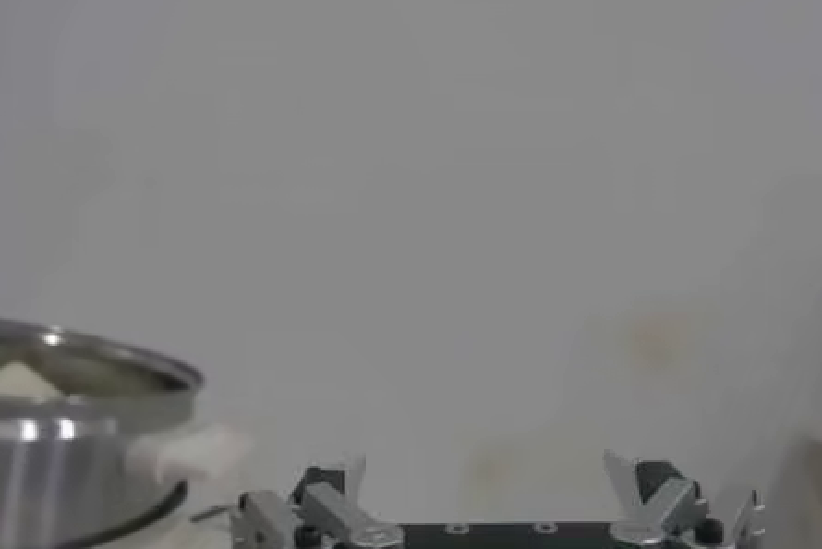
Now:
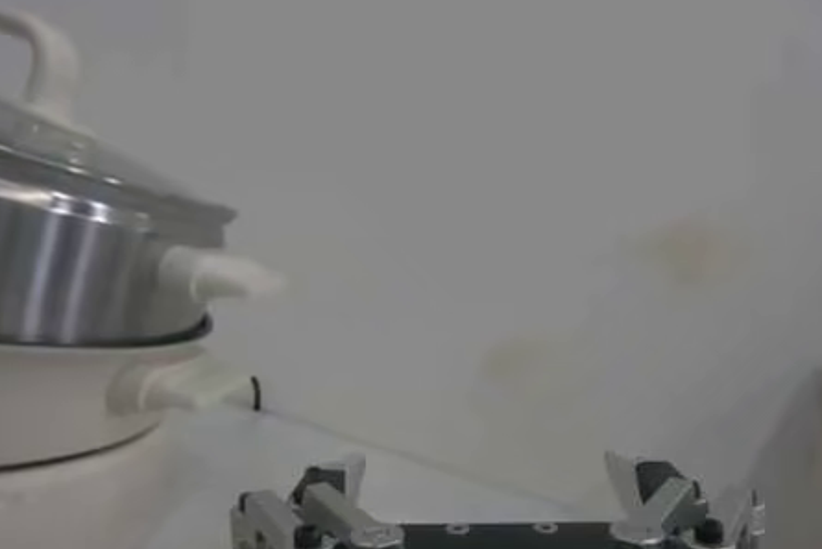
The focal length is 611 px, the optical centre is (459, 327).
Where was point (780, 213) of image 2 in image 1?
[738, 289]
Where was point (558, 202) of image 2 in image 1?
[525, 300]
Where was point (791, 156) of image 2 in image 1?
[741, 235]
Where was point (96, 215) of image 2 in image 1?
[63, 433]
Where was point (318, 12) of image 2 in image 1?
[281, 146]
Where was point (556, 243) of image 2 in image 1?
[527, 339]
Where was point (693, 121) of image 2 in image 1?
[644, 212]
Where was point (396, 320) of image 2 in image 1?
[379, 430]
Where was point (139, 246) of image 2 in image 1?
[107, 448]
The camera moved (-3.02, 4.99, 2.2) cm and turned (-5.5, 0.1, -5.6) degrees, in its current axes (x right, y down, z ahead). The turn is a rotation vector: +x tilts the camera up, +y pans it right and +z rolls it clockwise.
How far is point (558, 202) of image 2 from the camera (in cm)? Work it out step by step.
Same point in image 1: (525, 300)
Lens distortion: small
Without the rotation = (525, 300) rotated by (5.5, -0.1, 5.6) degrees = (530, 248)
Disparity in y = 248 - 202 = 46 px
Pixels from centre = 248 - 327 = -79 px
Depth = (focal length * move down - pixels from centre * move ahead) / disparity = (611 * 4.99 - (-79) * 2.2) / 46 = (3048.89 - (-173.8)) / 46 = 3222.69 / 46 = 70.1 cm
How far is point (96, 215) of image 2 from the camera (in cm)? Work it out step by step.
Same point in image 1: (63, 433)
Lens distortion: small
Without the rotation = (63, 433) rotated by (5.5, -0.1, 5.6) degrees = (59, 335)
Disparity in y = 335 - 215 = 120 px
Pixels from centre = 335 - 327 = 8 px
Depth = (focal length * move down - pixels from centre * move ahead) / disparity = (611 * 4.99 - 8 * 2.2) / 120 = (3048.89 - 17.6) / 120 = 3031.29 / 120 = 25.3 cm
